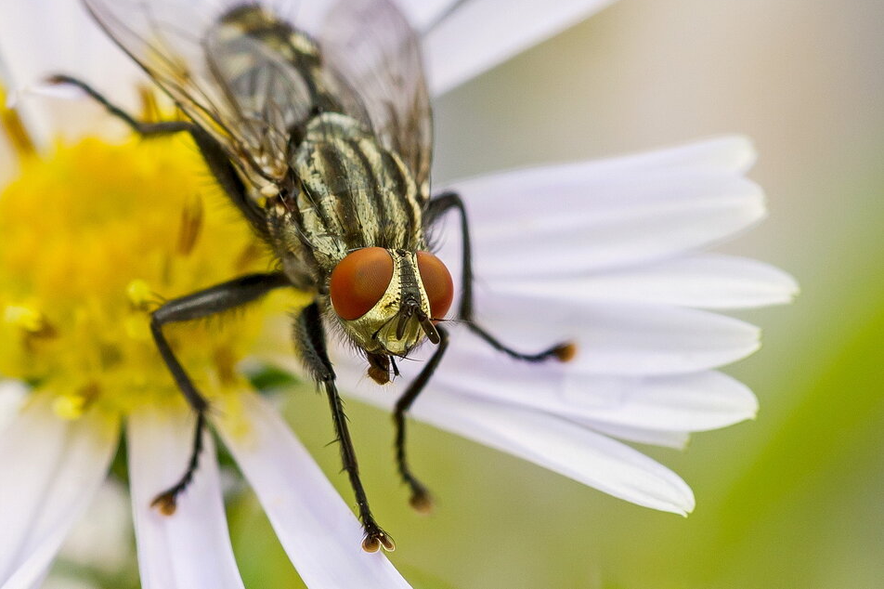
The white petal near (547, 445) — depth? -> around 3.7cm
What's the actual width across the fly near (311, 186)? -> around 0.7cm
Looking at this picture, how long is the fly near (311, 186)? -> around 1.1cm
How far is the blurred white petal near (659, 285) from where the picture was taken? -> around 4.0cm
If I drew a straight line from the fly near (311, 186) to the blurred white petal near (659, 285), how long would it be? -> around 0.7cm
